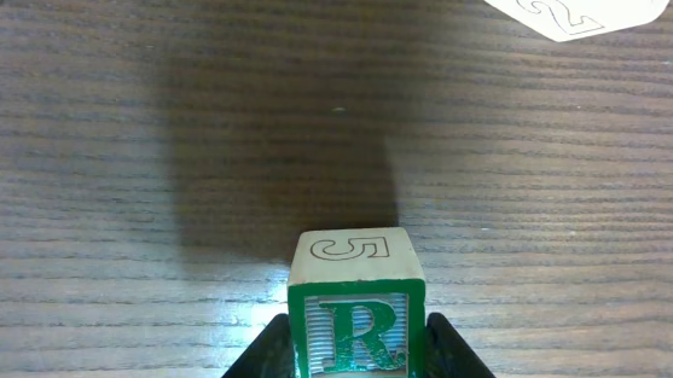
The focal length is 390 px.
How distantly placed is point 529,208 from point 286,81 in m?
0.08

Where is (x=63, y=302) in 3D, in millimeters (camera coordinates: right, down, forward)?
(-76, 32, 110)

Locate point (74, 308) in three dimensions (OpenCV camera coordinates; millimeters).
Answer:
(-73, 33, 110)

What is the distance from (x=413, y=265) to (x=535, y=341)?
0.07 metres

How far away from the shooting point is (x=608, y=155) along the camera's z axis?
0.12 metres

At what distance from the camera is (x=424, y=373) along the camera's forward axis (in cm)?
6.7

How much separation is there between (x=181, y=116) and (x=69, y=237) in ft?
0.15

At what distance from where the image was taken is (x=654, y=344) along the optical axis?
13.9cm

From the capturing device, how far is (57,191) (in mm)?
103

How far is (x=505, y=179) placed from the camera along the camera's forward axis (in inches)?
4.62

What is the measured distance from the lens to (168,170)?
0.346 feet

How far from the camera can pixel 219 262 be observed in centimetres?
11.2

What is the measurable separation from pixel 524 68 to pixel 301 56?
0.06 m

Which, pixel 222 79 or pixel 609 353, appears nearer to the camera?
pixel 222 79

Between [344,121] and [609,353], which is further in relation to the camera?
[609,353]

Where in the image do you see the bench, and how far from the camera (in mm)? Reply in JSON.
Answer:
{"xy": [143, 162], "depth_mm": 104}

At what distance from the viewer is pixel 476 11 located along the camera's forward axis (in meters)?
0.11
